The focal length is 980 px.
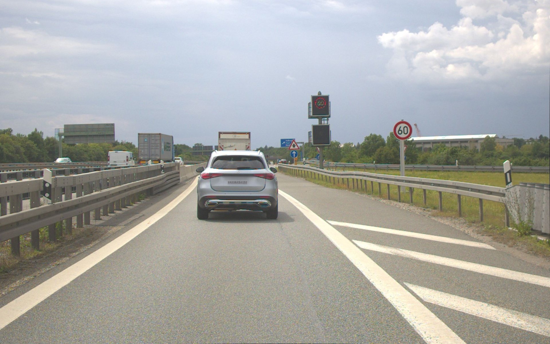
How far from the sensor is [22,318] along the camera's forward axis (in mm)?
9586

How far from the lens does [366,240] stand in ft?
58.8

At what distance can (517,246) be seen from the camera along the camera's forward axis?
16675mm

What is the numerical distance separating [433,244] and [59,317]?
356 inches

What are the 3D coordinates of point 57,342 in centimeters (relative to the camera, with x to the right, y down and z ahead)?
(-178, 142, 809)

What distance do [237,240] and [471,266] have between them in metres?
5.31

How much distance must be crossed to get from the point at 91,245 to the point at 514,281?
26.8ft

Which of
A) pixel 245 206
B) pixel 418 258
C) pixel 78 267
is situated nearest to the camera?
pixel 78 267

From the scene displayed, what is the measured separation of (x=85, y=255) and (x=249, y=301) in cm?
585

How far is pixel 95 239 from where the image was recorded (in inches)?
726

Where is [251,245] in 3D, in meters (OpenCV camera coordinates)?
(-0.37, 1.32, 16.90)

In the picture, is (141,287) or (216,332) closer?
(216,332)

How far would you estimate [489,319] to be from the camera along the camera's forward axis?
919 centimetres

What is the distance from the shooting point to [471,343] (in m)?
8.01

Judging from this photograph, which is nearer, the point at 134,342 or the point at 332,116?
the point at 134,342

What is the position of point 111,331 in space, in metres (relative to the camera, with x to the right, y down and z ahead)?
(-1.41, 1.42, 8.60)

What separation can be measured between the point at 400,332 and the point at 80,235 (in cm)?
1150

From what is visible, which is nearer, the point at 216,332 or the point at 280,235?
the point at 216,332

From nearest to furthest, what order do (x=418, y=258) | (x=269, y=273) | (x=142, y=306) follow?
(x=142, y=306) < (x=269, y=273) < (x=418, y=258)

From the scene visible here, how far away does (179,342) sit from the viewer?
811cm

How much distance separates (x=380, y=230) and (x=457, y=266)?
6.23 meters

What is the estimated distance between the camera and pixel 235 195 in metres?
21.5

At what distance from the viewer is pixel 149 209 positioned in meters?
28.5
